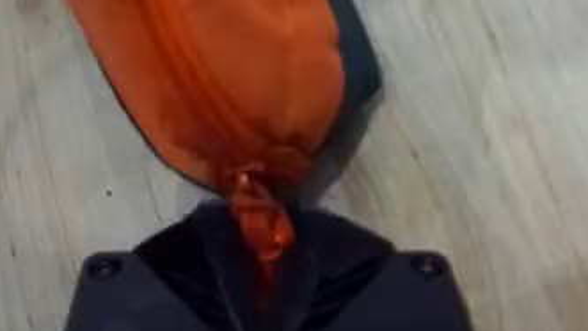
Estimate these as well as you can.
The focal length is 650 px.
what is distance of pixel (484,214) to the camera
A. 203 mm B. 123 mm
A. 203 mm

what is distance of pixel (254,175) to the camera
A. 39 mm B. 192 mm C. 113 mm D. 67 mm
B. 192 mm

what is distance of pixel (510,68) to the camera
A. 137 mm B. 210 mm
B. 210 mm

